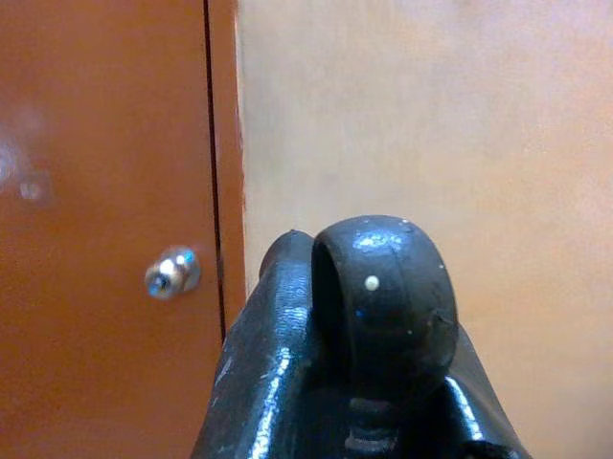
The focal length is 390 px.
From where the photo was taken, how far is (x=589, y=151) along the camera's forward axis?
1.369 feet

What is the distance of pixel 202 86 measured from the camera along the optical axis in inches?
18.34

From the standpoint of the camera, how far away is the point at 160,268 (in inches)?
19.01

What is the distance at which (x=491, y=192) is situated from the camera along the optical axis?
0.441 m

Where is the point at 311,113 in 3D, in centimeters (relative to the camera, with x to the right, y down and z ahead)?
(0.5, -13.3, 47.1)

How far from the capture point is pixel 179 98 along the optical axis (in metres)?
0.475

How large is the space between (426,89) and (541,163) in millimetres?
151

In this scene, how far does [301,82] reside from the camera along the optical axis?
18.36 inches

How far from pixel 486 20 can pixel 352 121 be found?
0.174 metres

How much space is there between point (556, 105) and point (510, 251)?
166 mm

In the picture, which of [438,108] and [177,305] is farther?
[177,305]

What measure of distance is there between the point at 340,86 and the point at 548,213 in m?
0.276

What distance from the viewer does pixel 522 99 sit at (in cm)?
41.9

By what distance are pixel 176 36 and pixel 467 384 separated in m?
0.505

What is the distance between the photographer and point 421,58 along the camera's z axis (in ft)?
1.409

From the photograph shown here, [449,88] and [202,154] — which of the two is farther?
[202,154]

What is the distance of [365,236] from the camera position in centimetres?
6.0

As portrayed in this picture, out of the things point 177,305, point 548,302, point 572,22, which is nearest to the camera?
point 572,22

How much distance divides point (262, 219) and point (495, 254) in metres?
0.286

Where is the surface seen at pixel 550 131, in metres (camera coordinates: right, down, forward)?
(0.263, -0.100, 0.421)

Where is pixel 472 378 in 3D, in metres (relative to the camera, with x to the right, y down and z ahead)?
(0.026, 0.025, 0.062)

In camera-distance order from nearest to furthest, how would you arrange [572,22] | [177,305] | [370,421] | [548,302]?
[370,421]
[572,22]
[548,302]
[177,305]
